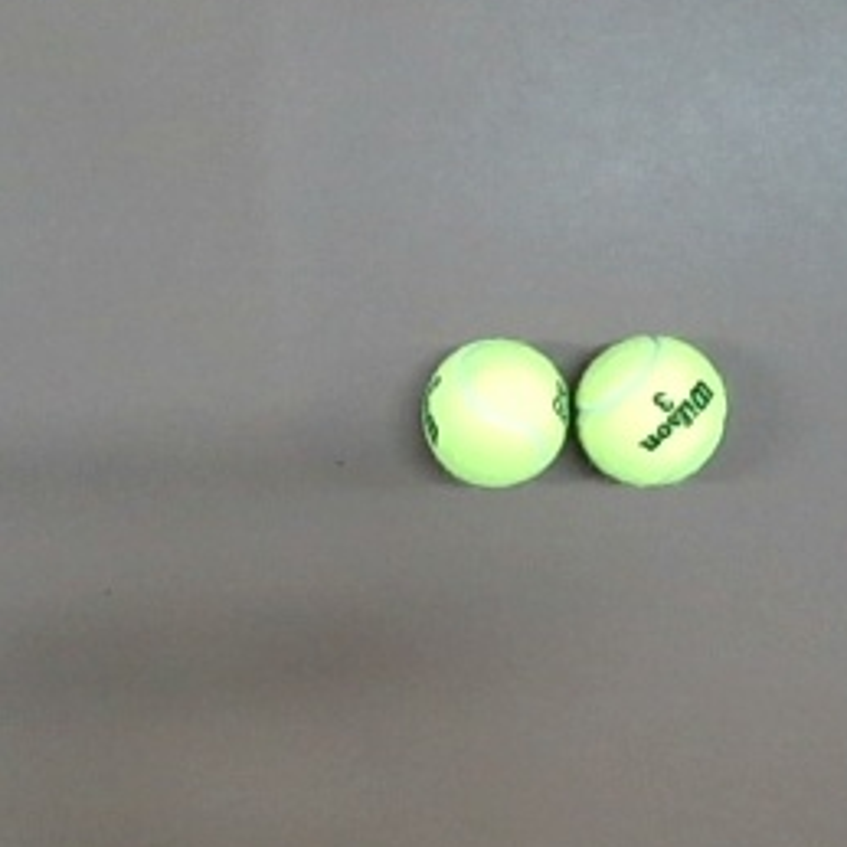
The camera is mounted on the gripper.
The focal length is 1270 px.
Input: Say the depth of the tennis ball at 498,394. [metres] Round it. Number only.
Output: 0.56
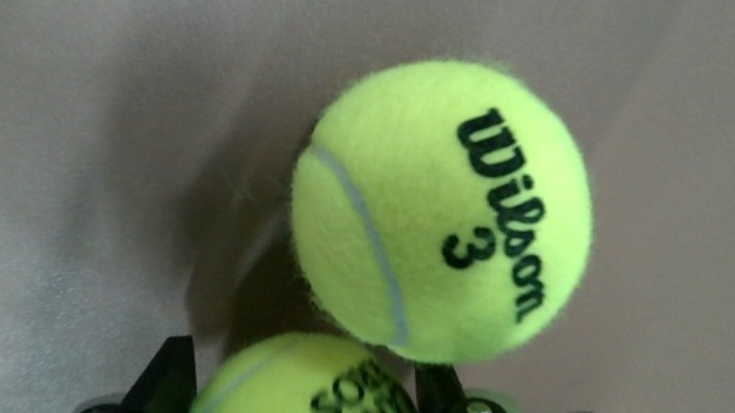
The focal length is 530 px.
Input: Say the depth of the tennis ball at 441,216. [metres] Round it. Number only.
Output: 0.09
